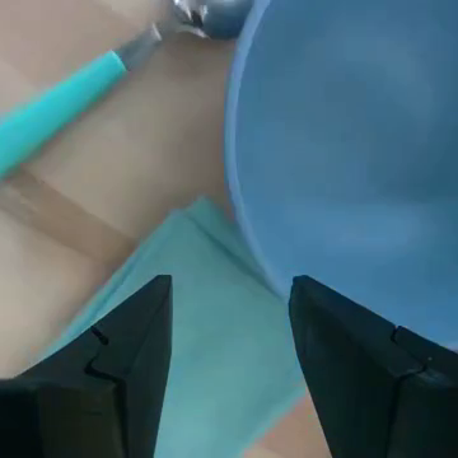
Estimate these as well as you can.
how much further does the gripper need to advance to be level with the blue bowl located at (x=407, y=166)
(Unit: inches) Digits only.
4.4
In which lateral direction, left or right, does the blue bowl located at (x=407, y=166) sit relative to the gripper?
right
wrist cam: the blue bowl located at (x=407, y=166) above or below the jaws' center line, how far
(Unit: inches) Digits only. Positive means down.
-0.4
